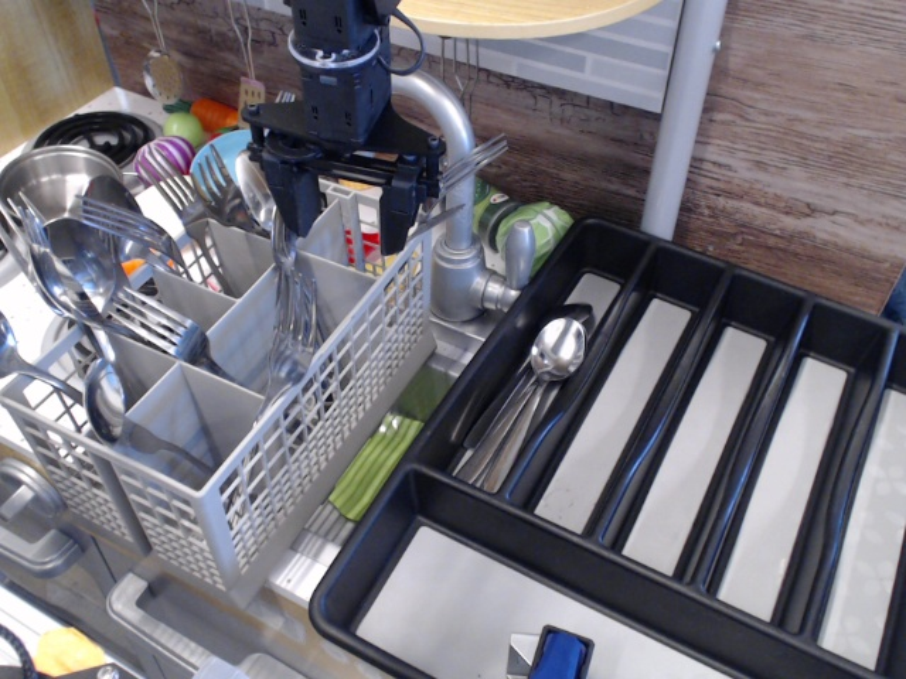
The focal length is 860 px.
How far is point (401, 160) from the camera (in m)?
0.41
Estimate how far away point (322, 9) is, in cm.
35.6
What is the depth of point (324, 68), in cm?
36.7
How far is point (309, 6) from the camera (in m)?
0.36
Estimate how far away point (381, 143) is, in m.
0.40
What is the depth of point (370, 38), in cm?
37.9
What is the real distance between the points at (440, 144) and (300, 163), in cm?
7.5
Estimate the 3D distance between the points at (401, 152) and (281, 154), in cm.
6.2
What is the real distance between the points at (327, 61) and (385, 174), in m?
0.07
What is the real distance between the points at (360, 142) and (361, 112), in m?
0.01
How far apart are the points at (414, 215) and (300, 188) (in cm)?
6.0
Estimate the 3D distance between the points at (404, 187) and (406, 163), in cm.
1.2
